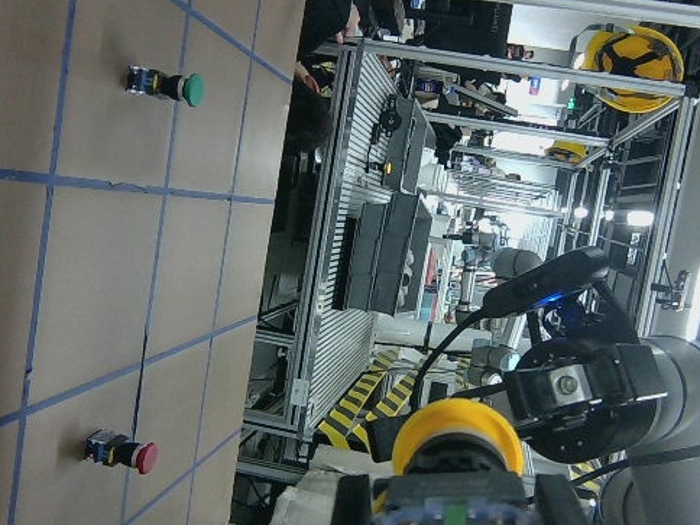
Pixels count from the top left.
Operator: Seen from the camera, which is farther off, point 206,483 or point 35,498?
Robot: Point 206,483.
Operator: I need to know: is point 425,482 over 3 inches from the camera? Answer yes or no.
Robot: Yes.
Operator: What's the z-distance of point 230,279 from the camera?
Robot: About 47 inches.
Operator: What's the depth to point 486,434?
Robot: About 7 inches.
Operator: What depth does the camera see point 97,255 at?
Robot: About 31 inches.
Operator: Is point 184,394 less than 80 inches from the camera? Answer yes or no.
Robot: Yes.
